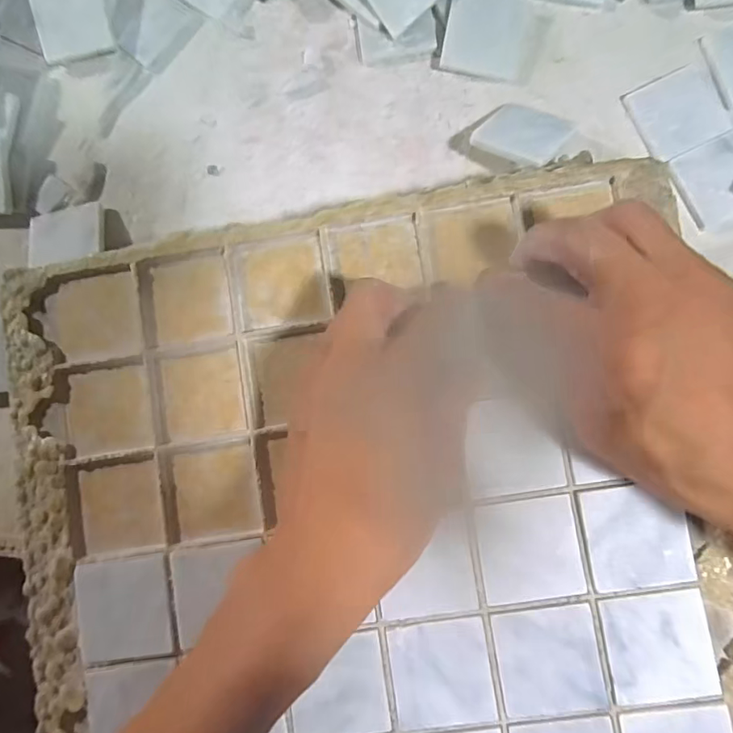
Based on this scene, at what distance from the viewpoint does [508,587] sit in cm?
23.3

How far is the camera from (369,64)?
0.33 meters

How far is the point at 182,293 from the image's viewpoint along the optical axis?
0.27m

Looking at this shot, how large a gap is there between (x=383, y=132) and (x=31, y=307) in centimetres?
23.3

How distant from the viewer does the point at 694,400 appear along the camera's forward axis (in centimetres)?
16.8

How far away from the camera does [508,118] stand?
0.30 metres

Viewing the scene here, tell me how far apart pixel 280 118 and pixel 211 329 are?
15.6 cm

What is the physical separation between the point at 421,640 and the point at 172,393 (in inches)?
7.06

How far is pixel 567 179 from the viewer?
10.06 inches

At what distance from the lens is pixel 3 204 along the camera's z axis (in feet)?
1.06

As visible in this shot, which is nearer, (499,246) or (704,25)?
(499,246)

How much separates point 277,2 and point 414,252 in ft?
0.68

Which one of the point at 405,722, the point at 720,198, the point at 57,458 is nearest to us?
the point at 405,722

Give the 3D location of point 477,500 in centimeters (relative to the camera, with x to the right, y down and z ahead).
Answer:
(5.5, 6.7, 24.0)

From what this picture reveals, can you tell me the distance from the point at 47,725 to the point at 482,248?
32.6cm

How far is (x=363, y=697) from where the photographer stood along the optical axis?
23.1cm

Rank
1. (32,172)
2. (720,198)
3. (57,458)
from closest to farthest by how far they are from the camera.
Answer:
(57,458), (720,198), (32,172)

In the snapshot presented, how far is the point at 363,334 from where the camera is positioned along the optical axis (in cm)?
20.4

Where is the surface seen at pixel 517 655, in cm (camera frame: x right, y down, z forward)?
(7.2, 13.9, 22.8)

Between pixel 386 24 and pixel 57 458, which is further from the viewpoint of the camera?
pixel 386 24

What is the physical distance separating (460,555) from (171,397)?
17.1cm

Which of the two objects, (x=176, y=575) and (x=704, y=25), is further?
(x=704, y=25)

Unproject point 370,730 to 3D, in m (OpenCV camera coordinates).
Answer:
(0.002, 0.175, 0.229)
